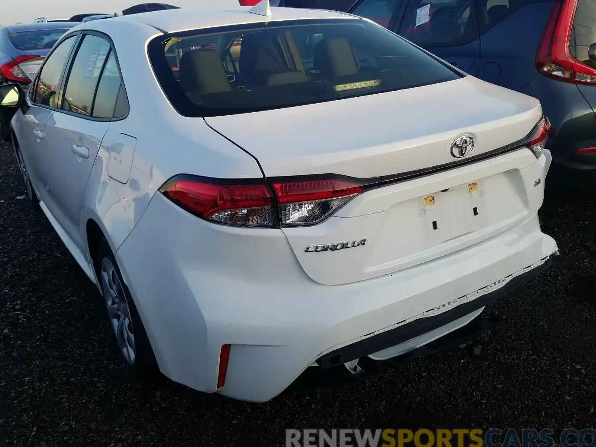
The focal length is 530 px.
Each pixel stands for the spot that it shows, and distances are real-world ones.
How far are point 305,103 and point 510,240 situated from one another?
954mm

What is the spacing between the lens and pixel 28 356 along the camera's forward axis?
2625 millimetres

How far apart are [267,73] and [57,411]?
5.52 feet

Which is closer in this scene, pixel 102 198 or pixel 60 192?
pixel 102 198

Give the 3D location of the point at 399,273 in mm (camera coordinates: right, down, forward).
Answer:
(342, 166, 1800)

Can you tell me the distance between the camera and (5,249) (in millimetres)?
3817

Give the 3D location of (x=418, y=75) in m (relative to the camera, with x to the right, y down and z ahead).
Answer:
(0.54, -0.66, 2.37)

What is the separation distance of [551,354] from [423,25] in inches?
124

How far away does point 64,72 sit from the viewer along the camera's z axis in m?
3.09

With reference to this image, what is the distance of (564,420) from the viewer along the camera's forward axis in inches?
83.9

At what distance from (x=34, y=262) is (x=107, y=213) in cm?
182

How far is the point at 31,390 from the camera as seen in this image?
7.86 feet

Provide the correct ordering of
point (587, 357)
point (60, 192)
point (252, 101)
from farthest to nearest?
1. point (60, 192)
2. point (587, 357)
3. point (252, 101)

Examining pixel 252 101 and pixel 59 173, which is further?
pixel 59 173

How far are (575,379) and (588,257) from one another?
1.25 metres

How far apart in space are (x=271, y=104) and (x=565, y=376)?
1.73 m

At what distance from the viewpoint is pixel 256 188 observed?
5.21ft

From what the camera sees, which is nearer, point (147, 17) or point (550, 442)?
point (550, 442)

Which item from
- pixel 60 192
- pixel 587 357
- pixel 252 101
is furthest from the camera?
pixel 60 192

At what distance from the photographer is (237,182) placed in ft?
5.21

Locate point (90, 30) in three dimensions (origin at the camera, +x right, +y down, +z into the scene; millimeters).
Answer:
(-1128, -1045, 2862)

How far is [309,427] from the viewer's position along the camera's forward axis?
2175 mm

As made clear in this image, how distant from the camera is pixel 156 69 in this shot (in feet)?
6.98
